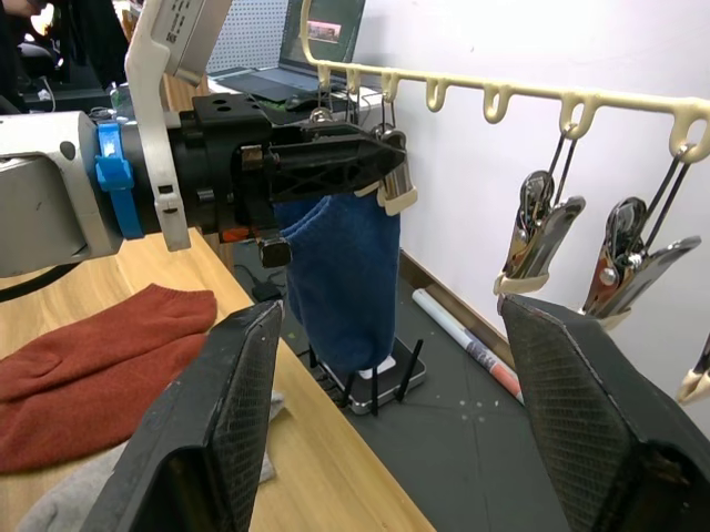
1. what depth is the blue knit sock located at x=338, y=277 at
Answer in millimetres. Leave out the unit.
309
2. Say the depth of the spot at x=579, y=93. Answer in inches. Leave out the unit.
5.8
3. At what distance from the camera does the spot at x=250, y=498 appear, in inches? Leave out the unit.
3.0
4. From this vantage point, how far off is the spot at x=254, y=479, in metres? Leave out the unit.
0.081
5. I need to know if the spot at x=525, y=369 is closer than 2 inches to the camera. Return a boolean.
False
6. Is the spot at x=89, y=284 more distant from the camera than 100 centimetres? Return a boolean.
False
